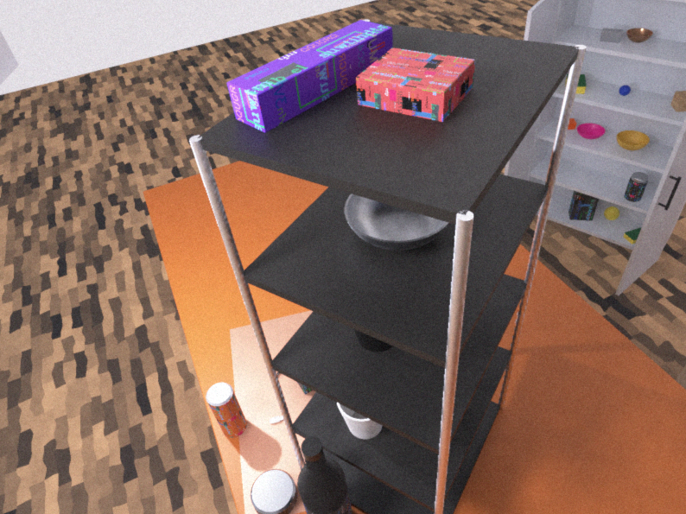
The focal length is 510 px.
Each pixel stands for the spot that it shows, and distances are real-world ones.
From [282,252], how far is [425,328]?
0.209 m

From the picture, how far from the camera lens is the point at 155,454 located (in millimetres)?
1834

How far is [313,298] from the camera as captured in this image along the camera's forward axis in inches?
22.73

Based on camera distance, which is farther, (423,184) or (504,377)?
(504,377)

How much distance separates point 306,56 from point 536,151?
214.4 cm

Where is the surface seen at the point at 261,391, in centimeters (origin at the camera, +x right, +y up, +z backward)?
(-18.4, -30.3, -115.5)

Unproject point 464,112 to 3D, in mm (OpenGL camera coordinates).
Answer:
(113, 135, -479)

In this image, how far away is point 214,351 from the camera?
4.104 feet

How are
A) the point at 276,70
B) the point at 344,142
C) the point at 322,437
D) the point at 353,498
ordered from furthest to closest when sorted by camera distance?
the point at 353,498, the point at 322,437, the point at 276,70, the point at 344,142

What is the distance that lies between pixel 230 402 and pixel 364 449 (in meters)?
0.308

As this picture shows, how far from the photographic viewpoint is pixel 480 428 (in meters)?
1.031

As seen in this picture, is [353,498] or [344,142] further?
[353,498]

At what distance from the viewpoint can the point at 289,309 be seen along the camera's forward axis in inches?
52.22

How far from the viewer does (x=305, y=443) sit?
28.91 inches

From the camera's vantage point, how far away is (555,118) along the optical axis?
7.898 ft

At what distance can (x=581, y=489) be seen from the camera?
0.941 m

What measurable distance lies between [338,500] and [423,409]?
24.6 cm

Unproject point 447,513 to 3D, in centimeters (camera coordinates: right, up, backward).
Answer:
(18.8, -46.0, -92.1)

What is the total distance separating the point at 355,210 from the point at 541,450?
0.670 meters

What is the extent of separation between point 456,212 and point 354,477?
763 mm

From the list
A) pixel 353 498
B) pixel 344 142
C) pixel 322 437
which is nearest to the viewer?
pixel 344 142

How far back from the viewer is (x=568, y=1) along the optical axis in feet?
6.517
